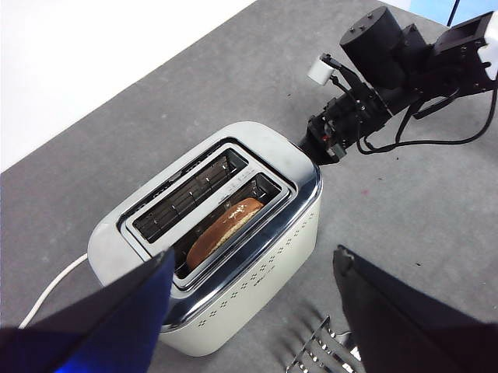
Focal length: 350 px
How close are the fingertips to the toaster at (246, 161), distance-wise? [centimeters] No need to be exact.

28 cm.

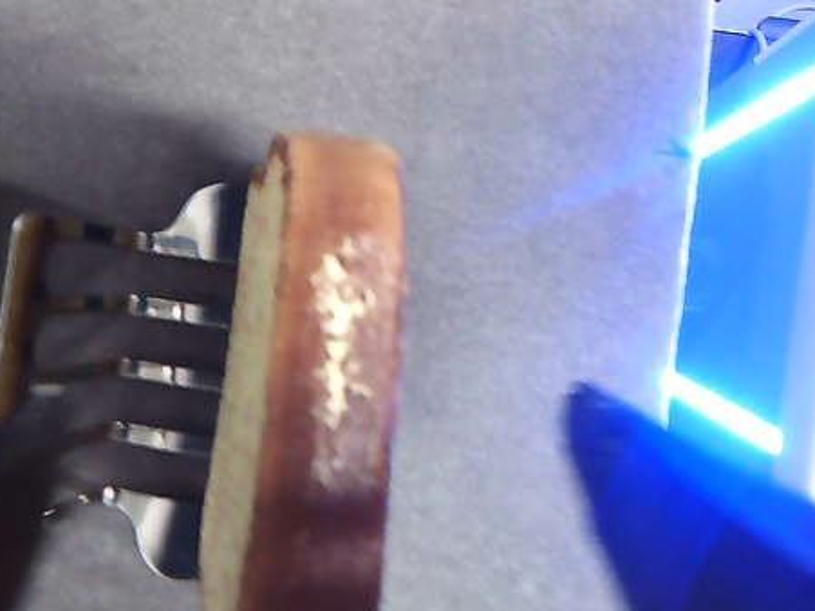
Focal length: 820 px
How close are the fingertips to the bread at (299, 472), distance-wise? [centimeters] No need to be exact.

4 cm.

